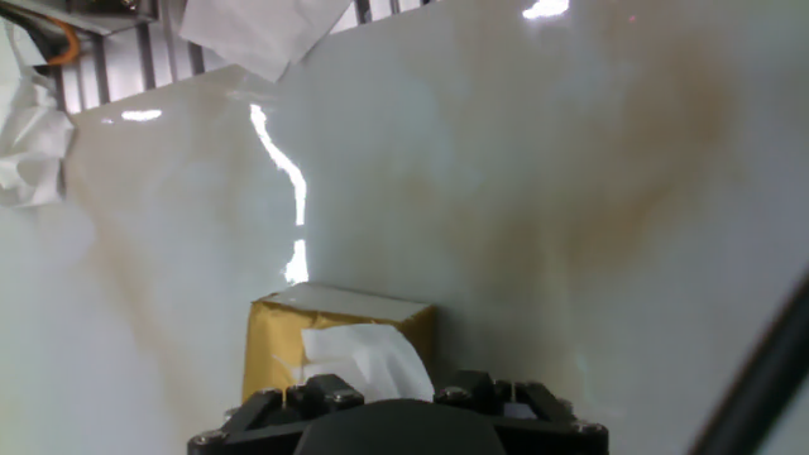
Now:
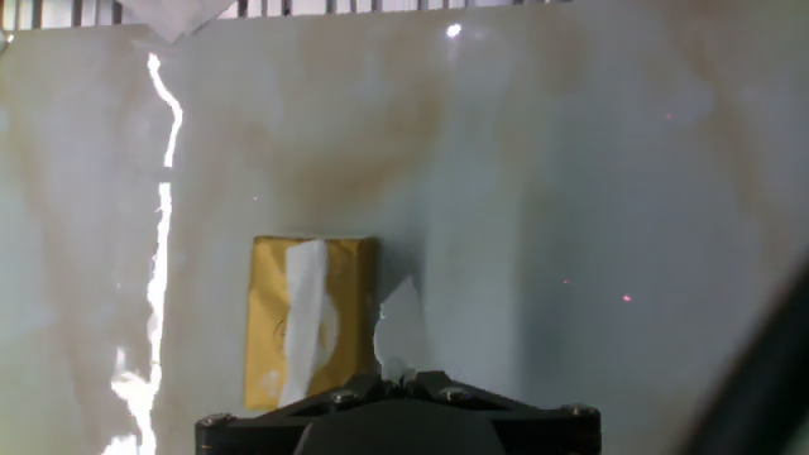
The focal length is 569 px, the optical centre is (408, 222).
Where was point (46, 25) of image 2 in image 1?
[116, 97]
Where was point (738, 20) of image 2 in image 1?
out of view
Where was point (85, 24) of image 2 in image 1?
[161, 84]
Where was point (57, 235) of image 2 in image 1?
[174, 369]
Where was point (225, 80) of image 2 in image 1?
[356, 117]
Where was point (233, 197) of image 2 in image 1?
[396, 284]
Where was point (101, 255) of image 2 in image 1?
[233, 390]
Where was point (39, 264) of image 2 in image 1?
[159, 410]
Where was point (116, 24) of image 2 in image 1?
[200, 74]
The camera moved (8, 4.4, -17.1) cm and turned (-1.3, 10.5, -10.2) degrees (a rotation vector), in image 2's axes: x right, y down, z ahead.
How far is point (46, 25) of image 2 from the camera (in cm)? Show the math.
Same point in image 1: (116, 97)
Lens distortion: small
With the camera's turn undone = (116, 97) rotated by (1.3, -10.5, 10.2) degrees = (0, 1)
Shift in x = 0 - 46 = -46 px
Pixels from centre = 0 - 408 = -408 px
Depth = (focal length * move right - pixels from centre * move ahead) / shift = (569 * 8 - (-408) * (-17.1)) / (-46) = (4552 - 6976.8) / (-46) = -2424.8 / (-46) = 52.7 cm
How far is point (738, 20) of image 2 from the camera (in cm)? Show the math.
Same point in image 1: out of view, so can't triangulate
Depth by eye ≈ 44.4 cm
